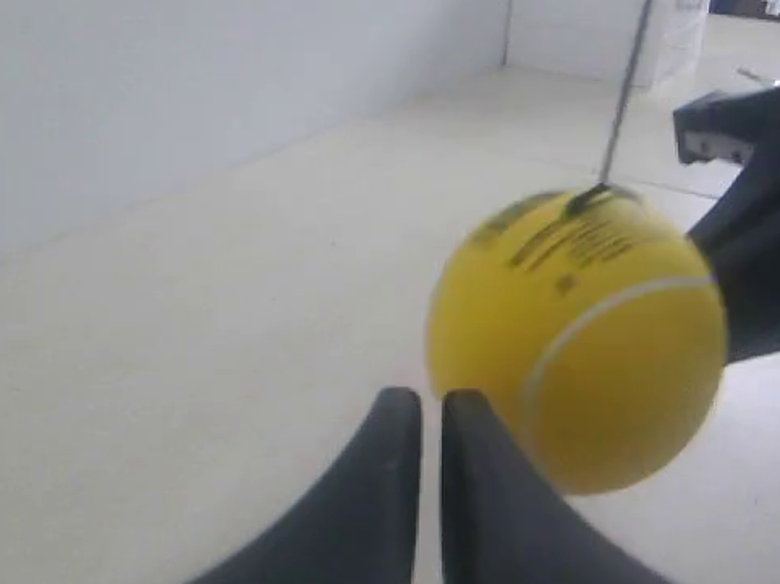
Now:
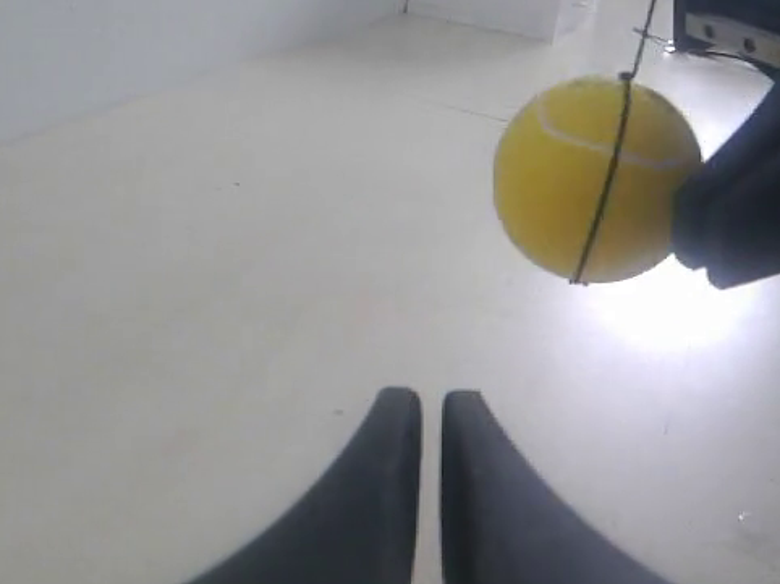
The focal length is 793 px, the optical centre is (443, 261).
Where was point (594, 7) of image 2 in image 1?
[696, 50]
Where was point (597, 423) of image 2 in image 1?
[680, 487]
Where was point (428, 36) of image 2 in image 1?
[524, 87]
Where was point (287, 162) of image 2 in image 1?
[381, 218]
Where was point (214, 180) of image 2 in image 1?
[313, 237]
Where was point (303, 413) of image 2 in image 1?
hidden
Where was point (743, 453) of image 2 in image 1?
out of view
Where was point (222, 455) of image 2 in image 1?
hidden
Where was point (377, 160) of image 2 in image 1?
[468, 215]
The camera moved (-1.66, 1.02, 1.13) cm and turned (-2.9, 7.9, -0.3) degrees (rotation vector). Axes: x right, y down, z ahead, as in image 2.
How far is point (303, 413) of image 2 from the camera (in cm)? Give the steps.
Match in image 1: hidden, so can't triangulate
Depth ~ 37.3 cm
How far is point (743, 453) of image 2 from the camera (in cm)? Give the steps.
Match in image 1: out of view, so can't triangulate
Depth ~ 38.7 cm
